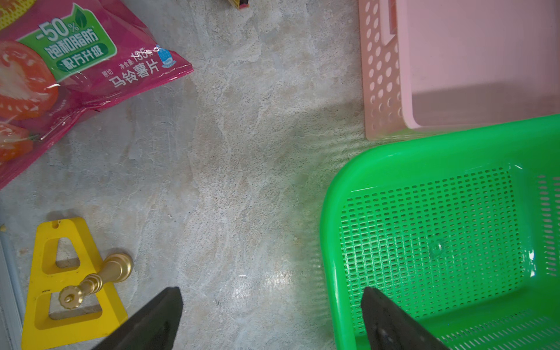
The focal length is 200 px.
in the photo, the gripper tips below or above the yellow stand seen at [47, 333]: above
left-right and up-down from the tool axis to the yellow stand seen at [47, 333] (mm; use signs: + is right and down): -235, 136
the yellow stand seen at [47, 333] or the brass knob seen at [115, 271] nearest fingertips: brass knob
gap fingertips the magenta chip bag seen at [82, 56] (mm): 231
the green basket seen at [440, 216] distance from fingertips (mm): 284
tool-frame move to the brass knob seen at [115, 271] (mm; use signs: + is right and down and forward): -166, 84, 81
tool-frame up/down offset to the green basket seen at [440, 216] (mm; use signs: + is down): 72
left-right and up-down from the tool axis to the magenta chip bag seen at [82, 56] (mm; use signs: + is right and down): -161, -102
